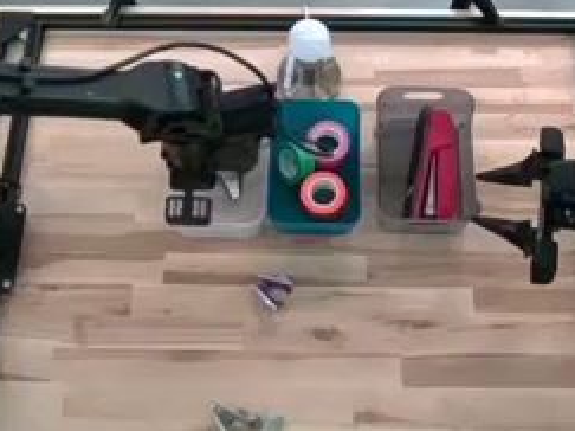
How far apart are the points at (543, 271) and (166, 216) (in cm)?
44.7
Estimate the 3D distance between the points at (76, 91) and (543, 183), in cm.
56.0
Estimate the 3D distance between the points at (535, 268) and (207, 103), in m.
0.416
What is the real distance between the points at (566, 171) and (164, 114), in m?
0.447
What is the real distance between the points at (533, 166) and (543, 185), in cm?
2.6
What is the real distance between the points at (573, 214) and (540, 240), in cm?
5.4
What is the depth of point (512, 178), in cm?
94.6
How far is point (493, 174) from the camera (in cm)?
93.9
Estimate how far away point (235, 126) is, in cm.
84.4
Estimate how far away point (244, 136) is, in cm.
85.7
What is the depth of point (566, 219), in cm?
84.5
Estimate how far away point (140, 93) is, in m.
0.758
